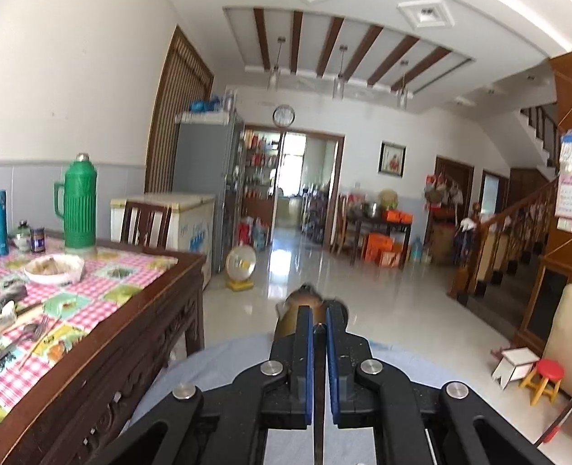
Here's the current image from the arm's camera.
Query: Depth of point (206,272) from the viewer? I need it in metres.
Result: 2.65
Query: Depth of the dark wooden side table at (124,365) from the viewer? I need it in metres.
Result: 0.45
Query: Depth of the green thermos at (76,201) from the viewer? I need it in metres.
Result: 0.72
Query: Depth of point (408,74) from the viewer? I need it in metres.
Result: 3.09
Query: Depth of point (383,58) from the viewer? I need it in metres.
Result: 2.84
